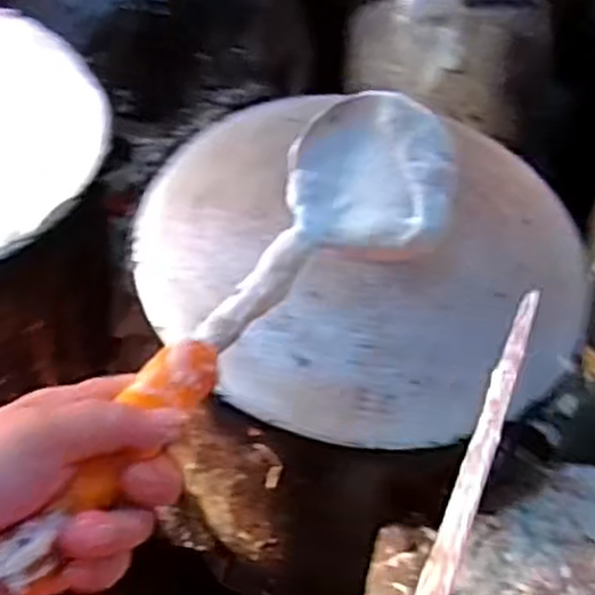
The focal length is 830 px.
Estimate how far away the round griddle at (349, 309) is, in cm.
70.0
